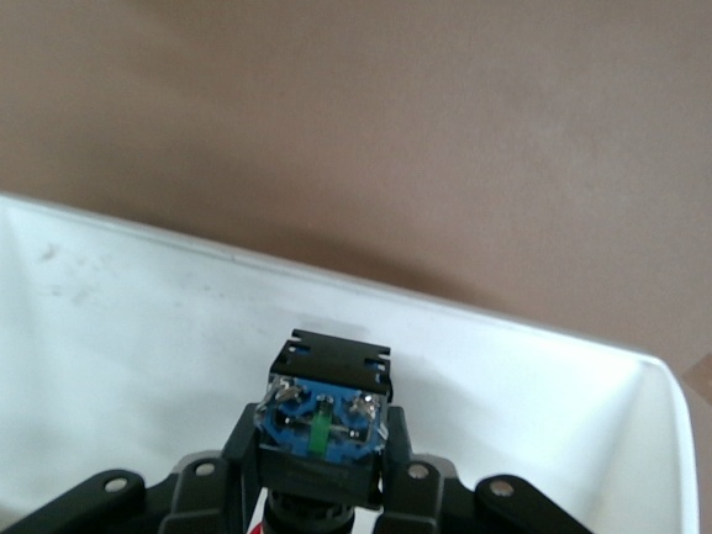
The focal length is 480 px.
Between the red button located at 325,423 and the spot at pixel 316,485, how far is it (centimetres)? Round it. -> 2 centimetres
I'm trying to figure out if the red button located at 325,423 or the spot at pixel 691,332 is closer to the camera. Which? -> The red button located at 325,423
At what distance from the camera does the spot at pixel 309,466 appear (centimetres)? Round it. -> 13 centimetres
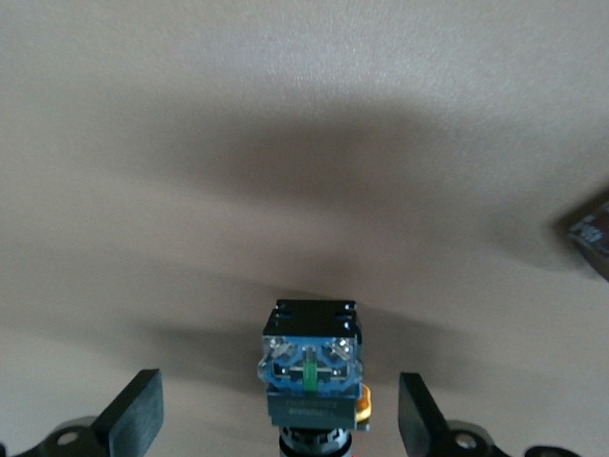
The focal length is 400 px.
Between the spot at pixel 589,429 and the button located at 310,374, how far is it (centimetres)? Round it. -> 12 centimetres
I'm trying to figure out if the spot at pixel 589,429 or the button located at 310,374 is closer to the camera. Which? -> The button located at 310,374
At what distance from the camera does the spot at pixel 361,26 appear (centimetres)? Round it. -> 13 centimetres
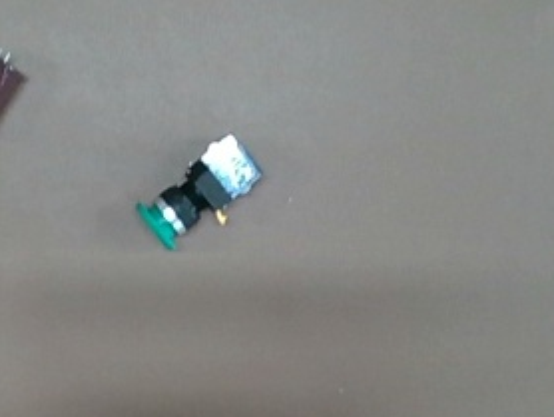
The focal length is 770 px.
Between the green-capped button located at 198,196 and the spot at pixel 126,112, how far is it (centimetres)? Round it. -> 7 centimetres
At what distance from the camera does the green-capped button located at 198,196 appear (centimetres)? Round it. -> 49 centimetres
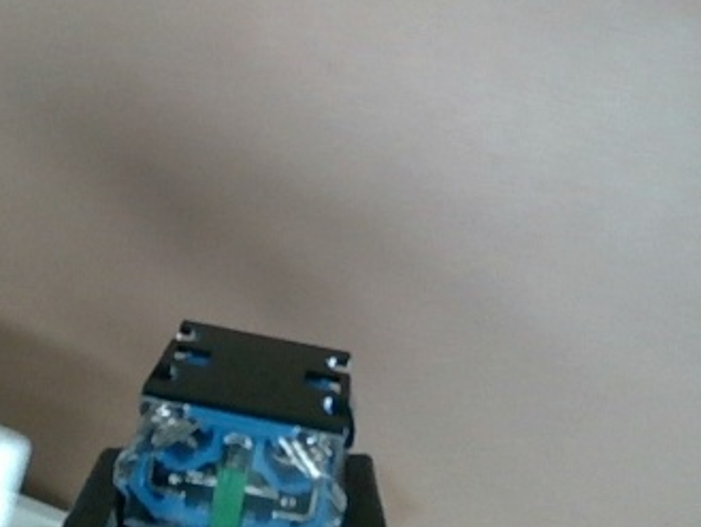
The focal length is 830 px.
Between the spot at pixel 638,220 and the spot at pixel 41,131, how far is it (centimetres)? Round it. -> 27 centimetres
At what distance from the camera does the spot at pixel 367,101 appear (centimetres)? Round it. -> 36 centimetres
